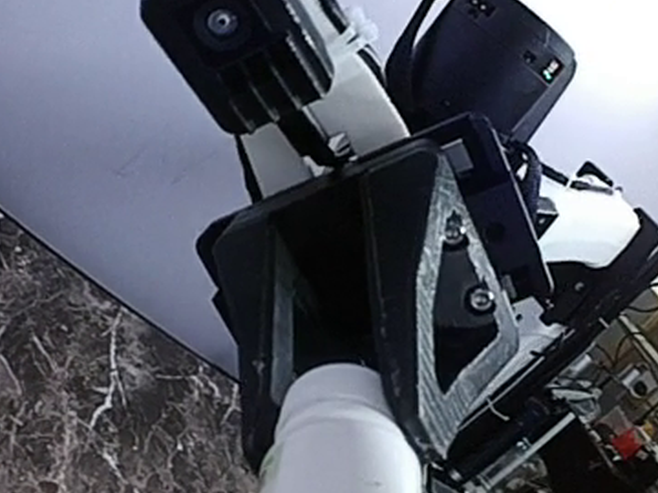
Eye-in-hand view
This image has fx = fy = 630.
Estimate the real-world distance between the point at <530, 95> and the point at <269, 320>. Report lengths in metres.
Answer: Approx. 0.156 m
what is distance of the point at <53, 174> to the camera
Report lengths in metres.
Answer: Approx. 0.695 m
is the point at <244, 146> nearer to camera compared to the point at <119, 481>
Answer: Yes
Could you figure out which of the point at <174, 404> and the point at <530, 95> is farther away?
Answer: The point at <174, 404>
Let me know the depth of the point at <300, 125>. Report lengths in metres.
Answer: Approx. 0.184 m
the camera and the point at <269, 320> less than 0.06 m apart?
Answer: No
